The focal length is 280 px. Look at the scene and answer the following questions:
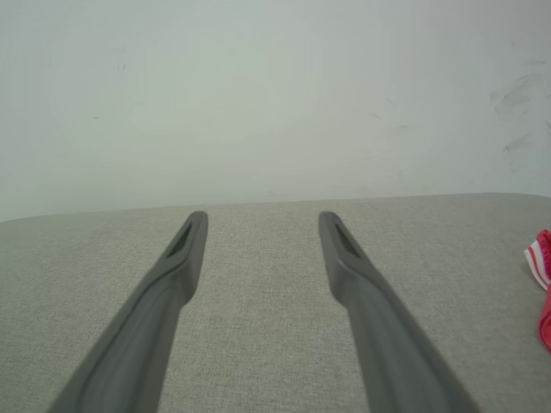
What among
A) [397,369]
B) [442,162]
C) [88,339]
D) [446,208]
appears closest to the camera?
[397,369]

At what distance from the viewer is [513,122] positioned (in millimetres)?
519

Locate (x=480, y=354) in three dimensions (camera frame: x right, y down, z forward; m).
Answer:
(0.149, 0.107, 0.206)

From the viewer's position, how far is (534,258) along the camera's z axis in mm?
259

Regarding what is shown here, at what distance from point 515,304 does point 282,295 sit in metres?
0.198

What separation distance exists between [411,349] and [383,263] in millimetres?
248

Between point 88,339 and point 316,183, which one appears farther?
point 316,183

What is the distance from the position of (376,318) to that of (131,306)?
61 mm

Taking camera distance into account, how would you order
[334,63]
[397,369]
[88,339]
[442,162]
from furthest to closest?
[442,162], [334,63], [88,339], [397,369]

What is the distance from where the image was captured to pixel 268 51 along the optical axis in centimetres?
50.9

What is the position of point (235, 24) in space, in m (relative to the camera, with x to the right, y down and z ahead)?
(-0.073, -0.327, 0.495)

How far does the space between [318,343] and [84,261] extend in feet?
1.049

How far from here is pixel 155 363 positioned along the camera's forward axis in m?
0.061

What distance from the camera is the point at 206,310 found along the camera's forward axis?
0.262 m

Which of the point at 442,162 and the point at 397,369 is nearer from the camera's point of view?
the point at 397,369

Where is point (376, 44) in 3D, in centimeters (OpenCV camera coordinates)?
(17.5, -28.1, 48.9)

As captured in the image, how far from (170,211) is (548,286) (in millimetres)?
488

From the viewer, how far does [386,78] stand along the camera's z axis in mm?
512

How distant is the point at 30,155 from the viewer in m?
0.673

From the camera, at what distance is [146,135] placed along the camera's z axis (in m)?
0.608

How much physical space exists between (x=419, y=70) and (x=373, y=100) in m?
0.088

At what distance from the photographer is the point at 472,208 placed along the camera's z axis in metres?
0.386
